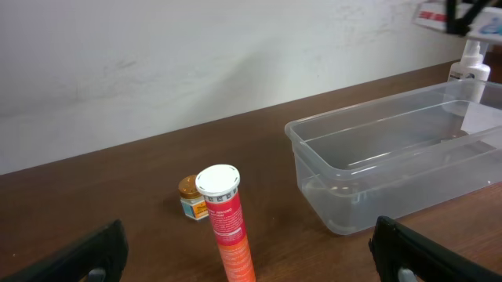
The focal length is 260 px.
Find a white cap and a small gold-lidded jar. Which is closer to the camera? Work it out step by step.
White cap: at (218, 178), depth ≈ 18.4 cm
Small gold-lidded jar: at (192, 199), depth ≈ 33.2 cm
Comparison: 18.4 < 33.2
Answer: white cap
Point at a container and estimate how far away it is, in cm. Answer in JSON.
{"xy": [417, 157], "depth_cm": 24.8}
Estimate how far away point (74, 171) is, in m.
0.517
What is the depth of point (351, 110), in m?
0.346
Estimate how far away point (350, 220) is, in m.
0.270
